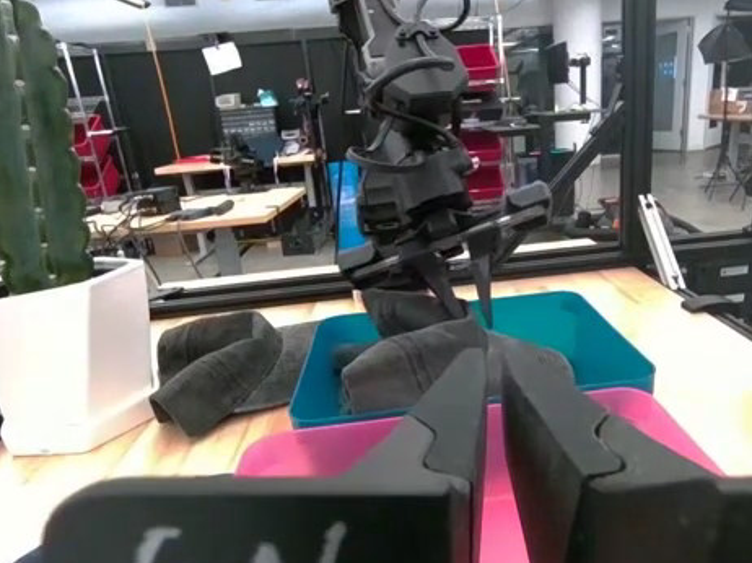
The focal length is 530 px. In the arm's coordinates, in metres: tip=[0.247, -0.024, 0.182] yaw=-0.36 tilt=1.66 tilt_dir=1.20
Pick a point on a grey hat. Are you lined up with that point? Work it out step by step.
Grey hat: pixel (412, 353)
Where the gripper would land if lowered vertically: below the image
Gap right in the image: about -0.040 m
Gap up in the image: about 0.252 m
Image right, in the arm's axes = (cos(yaw), sin(yaw)) = (cos(-0.36), sin(-0.36)) = (0.936, -0.352)
Image up, in the arm's axes = (-sin(yaw), cos(yaw)) = (0.352, 0.936)
Move = gap right * image right + gap up * image up = -0.040 * (0.936, -0.352) + 0.252 * (0.352, 0.936) = (0.051, 0.250) m
Goal = tip + move = (0.247, -0.024) + (0.051, 0.250) = (0.298, 0.226) m
Distance to move = sqrt(0.051^2 + 0.250^2) = 0.255 m
Lined up (within 0.02 m)? 0.255 >= 0.02, so no
